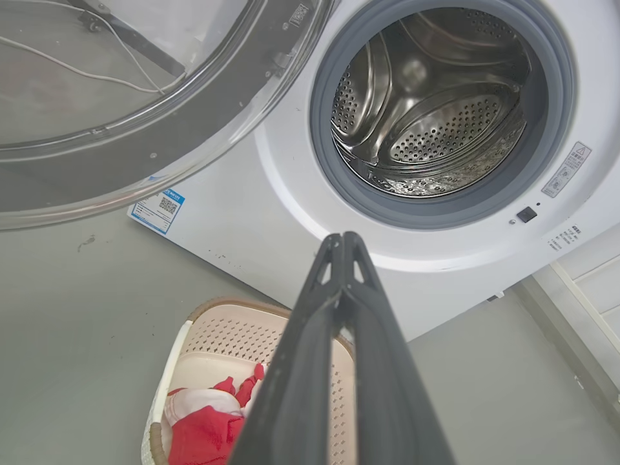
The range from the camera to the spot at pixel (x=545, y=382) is 115.5 cm.
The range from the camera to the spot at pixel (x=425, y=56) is 68.6 cm.
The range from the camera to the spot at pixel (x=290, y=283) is 64.4 cm.
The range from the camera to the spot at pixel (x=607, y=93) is 33.6 cm.
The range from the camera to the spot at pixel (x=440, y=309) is 60.5 cm.
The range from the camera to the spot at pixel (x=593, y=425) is 116.1 cm.
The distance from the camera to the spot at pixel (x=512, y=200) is 45.6 cm.
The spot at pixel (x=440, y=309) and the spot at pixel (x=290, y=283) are 30.1 cm apart.
